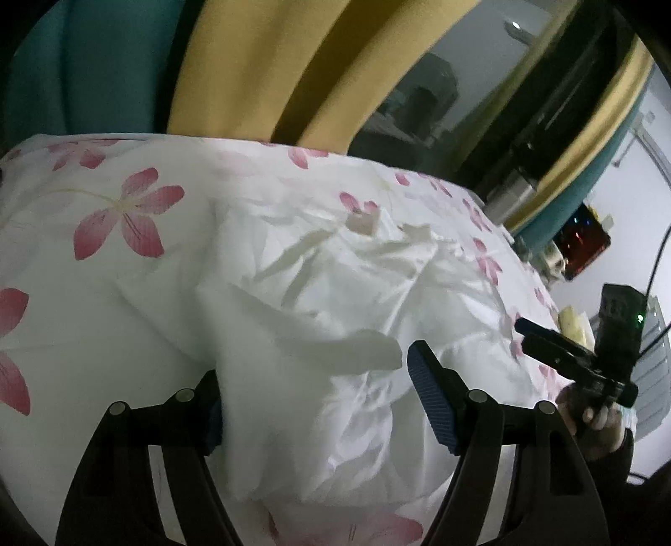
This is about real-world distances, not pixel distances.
Measured point to point, the spot at (267, 287) and the spot at (258, 456) are 93 millimeters apart.
The picture puts the spot at (267, 287) at a depth of 149 millimeters.
The range from the camera to the spot at (206, 276) is 138 millimeters.
The picture puts the spot at (257, 129) at a depth of 259 millimeters.
Taking depth into account, the spot at (257, 129) and the spot at (325, 172) are 102 millimeters apart.
In camera coordinates, the spot at (403, 129) has a depth of 712 millimeters.
The estimated depth of the spot at (212, 204) from the camera is 192 millimeters.
